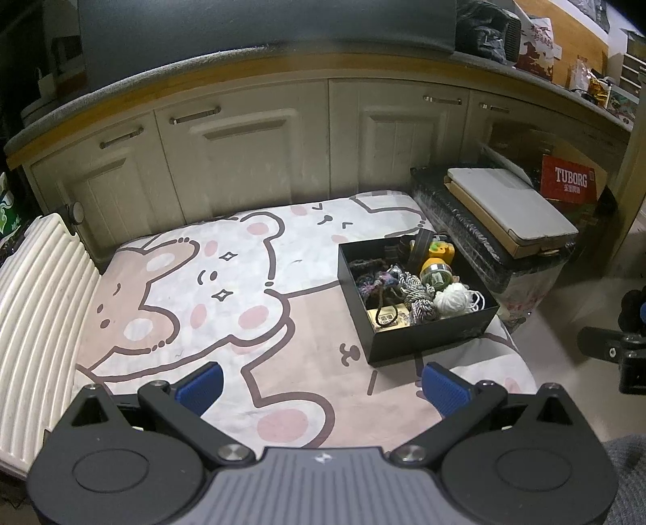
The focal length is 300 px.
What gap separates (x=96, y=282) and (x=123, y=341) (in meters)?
0.225

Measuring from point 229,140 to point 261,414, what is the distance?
0.516 m

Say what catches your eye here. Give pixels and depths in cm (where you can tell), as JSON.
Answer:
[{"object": "black open box", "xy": [427, 343], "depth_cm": 37.9}, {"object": "white ribbed panel", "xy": [36, 306]}, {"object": "bear-print mat", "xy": [226, 291], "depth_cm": 49.2}]

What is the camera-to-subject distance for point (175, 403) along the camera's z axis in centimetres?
7.9

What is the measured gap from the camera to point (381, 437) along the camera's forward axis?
0.313 metres

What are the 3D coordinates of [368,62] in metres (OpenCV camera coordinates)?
(0.085, -0.447, 0.445)

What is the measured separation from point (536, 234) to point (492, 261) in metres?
0.093

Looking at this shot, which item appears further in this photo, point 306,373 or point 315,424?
point 306,373

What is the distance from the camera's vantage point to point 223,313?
1.510ft

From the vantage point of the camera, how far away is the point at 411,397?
342 mm

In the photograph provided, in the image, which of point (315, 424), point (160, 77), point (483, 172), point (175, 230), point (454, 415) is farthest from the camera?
point (175, 230)

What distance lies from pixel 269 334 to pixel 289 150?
39.7 centimetres

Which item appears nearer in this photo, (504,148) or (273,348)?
(273,348)

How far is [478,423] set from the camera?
7.0cm

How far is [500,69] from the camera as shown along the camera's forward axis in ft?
1.503

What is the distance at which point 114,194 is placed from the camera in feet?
1.780

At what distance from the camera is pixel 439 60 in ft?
1.463

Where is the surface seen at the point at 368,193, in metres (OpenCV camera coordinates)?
(0.106, -0.243, 0.681)
